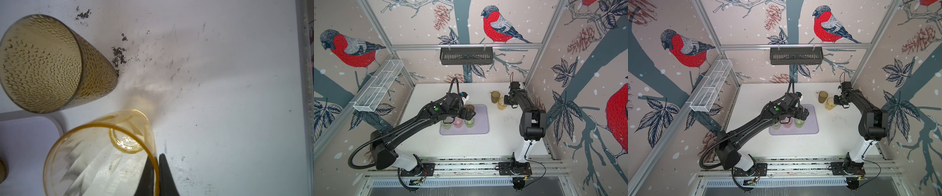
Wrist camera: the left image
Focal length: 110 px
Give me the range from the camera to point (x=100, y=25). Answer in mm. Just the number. 184
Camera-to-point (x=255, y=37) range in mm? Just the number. 169
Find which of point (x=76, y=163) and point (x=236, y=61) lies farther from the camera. point (x=236, y=61)
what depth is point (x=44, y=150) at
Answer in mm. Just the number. 195
